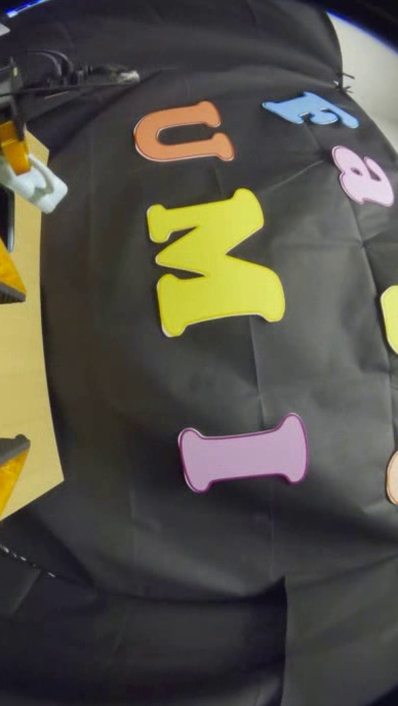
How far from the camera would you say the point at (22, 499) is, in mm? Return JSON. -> {"answer_mm": 568}
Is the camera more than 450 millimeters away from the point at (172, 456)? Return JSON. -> {"answer": true}
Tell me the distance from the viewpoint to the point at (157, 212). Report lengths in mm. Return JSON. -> {"answer_mm": 748}
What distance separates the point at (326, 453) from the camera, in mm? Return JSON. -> {"answer_mm": 677}
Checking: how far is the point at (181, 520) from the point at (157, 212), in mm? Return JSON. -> {"answer_mm": 761}
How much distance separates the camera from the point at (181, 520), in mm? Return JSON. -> {"answer_mm": 707}
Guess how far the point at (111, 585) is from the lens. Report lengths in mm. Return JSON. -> {"answer_mm": 715}
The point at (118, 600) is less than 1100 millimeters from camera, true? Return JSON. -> {"answer": true}
